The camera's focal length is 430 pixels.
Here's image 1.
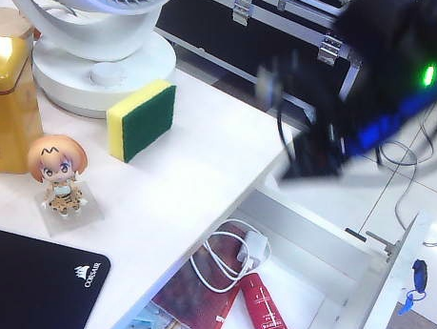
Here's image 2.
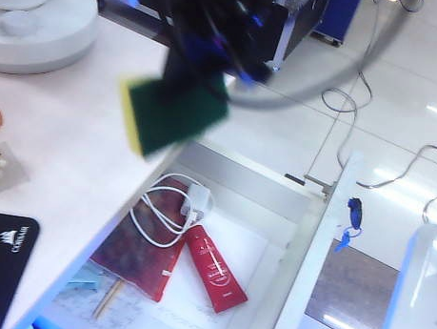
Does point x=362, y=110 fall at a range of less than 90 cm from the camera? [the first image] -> yes
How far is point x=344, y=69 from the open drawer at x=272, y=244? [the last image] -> approximately 163.3 cm
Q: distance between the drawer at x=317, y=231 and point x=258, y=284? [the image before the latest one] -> approximately 12.0 cm
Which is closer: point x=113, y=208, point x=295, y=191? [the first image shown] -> point x=113, y=208
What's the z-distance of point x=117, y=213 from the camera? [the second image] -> approximately 44.5 cm
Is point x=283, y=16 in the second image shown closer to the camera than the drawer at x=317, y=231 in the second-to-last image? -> no
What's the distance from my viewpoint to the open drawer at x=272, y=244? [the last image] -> approximately 64.7 cm
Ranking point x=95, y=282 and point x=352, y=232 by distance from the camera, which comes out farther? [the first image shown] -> point x=352, y=232
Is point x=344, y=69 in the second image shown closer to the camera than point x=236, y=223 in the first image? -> no
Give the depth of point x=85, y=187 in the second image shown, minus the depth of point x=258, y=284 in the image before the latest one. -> -15.5 cm
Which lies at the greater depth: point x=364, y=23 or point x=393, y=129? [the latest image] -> point x=364, y=23
